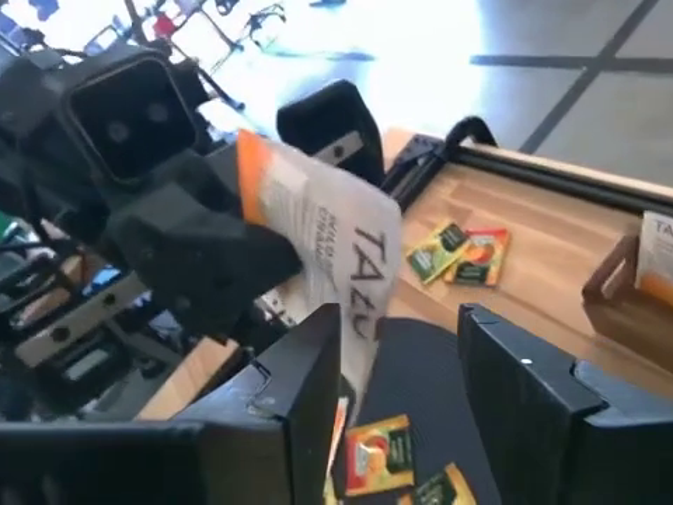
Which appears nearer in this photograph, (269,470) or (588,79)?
(269,470)

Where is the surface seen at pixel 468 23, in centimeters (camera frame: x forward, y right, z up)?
(254.1, 75.7, 130.8)

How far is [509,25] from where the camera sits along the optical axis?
2.274 m

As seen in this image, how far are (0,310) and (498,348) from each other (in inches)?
7.02

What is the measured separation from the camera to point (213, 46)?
13.875ft

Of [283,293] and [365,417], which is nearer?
[283,293]

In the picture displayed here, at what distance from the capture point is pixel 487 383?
0.285 ft

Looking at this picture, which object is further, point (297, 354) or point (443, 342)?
point (443, 342)

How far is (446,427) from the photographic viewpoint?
0.434m

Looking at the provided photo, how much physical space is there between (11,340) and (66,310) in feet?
0.065

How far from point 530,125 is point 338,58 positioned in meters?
1.996

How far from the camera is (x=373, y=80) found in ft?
9.293

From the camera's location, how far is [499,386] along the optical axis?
81 mm

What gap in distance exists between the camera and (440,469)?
1.361ft

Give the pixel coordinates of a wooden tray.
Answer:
[651,327]

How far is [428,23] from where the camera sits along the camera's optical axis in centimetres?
285.2

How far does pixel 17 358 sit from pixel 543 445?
179 millimetres

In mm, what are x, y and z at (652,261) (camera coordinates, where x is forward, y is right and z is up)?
(362, 263, -8)
